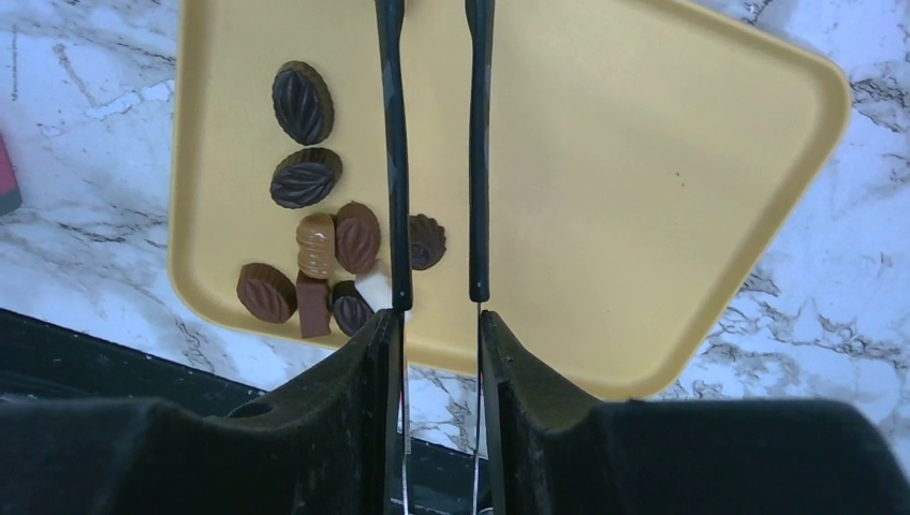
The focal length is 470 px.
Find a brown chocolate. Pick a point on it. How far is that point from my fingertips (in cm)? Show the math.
Where the fingertips would meet: at (441, 319), depth ≈ 14.9 cm
Brown chocolate: at (358, 235), depth ≈ 23.2 cm
Forward = object depth − fingertip depth = 23.2 − 14.9 = 8.3 cm
Right of the fingertips ≈ -4.4 cm
Down from the fingertips ≈ -3.1 cm
Straight-line distance = √(forward² + right² + down²) = √(8.3² + (-4.4)² + (-3.1)²) = 9.9 cm
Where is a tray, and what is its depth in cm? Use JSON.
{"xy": [668, 118], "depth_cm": 23.0}
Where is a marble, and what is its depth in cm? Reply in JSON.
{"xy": [807, 338], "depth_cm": 31.4}
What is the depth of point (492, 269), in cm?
26.5
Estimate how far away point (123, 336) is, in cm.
26.9
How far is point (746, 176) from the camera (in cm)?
24.8
